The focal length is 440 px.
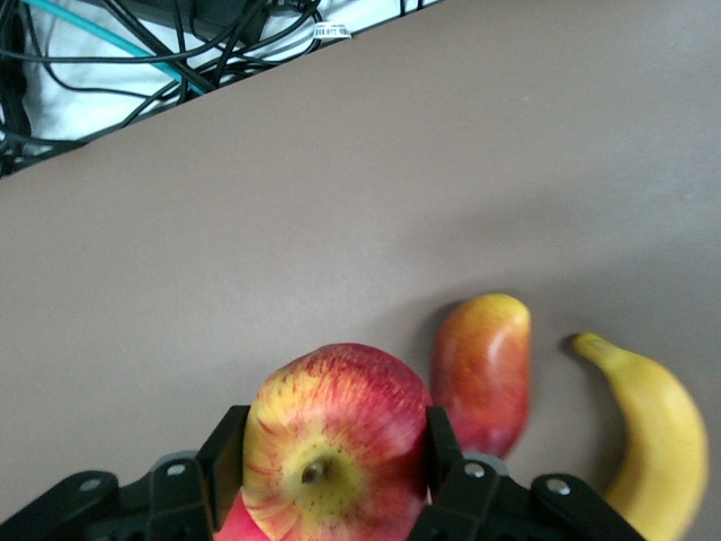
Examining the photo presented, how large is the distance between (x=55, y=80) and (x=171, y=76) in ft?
0.362

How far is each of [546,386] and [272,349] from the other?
0.678ft

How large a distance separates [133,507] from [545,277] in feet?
0.929

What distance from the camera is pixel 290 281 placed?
1.113 feet

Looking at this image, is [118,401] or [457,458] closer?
[457,458]

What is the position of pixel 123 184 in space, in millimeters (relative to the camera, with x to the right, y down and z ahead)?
(-200, -75, 359)

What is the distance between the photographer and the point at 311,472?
13.4cm

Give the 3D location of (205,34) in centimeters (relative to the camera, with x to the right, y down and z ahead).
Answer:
(-12.5, -18.9, 34.0)

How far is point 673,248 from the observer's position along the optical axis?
299mm

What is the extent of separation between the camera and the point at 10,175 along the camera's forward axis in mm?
376

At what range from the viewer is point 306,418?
0.132 meters

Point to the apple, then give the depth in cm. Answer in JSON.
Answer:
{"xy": [339, 407], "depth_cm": 13.3}

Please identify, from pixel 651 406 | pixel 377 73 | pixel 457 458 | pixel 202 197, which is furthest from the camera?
pixel 202 197

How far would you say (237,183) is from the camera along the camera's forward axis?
13.59 inches

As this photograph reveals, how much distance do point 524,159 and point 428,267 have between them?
0.103 metres

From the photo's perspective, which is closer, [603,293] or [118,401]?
[603,293]

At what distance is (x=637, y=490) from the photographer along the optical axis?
0.275 m

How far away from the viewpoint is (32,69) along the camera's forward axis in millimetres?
370
